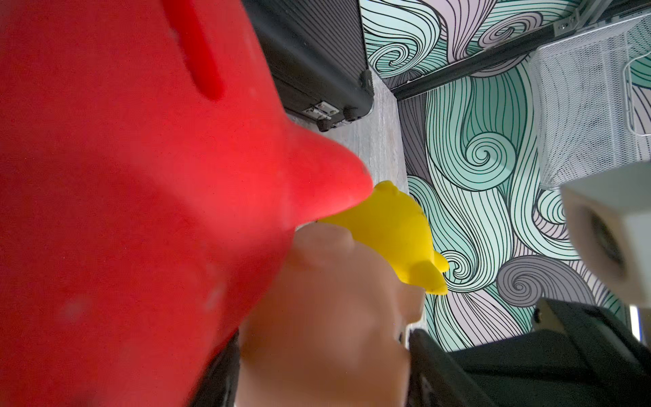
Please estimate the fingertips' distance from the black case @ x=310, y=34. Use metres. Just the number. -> 0.170
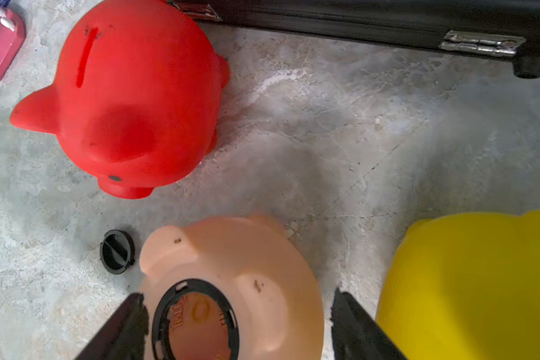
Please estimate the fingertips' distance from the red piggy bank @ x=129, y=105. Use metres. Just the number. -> 0.107
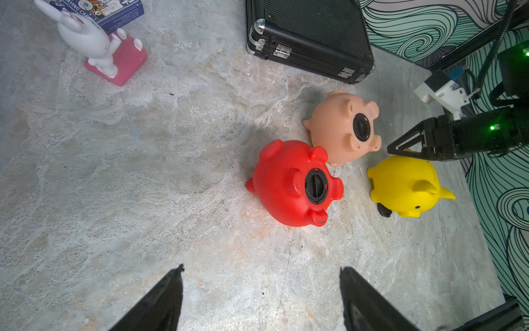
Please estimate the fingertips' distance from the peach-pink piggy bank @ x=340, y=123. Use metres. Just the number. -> 0.262
